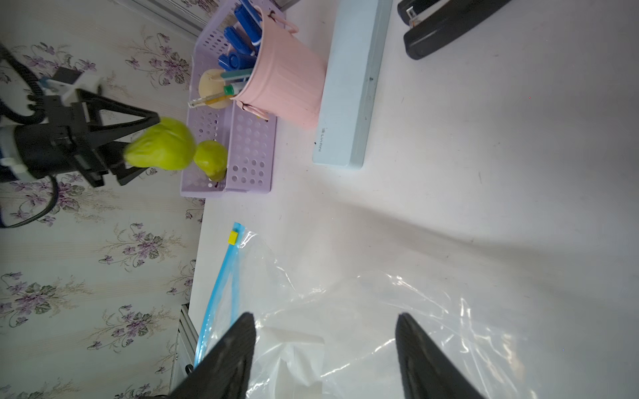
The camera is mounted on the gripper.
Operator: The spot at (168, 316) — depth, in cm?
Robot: 66.7
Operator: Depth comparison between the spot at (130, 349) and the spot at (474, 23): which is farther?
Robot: spot at (130, 349)
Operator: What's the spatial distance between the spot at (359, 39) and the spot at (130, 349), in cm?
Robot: 87.7
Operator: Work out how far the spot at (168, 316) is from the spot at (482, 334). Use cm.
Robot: 79.6
